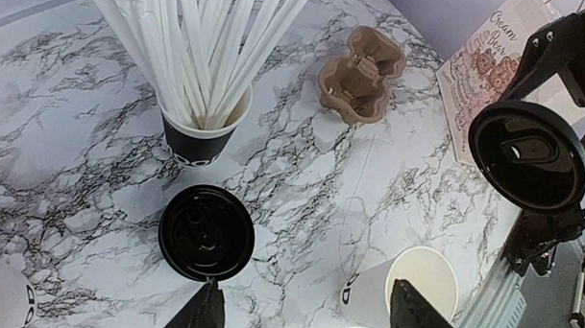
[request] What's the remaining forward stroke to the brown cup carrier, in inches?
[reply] 16.1 inches.
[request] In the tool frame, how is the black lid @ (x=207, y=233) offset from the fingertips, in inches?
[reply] 3.7 inches left, 4.8 inches down, 6.2 inches forward.
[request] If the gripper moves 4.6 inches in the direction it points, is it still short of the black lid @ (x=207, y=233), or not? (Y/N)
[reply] Y.
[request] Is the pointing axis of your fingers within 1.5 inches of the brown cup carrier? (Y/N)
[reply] N.
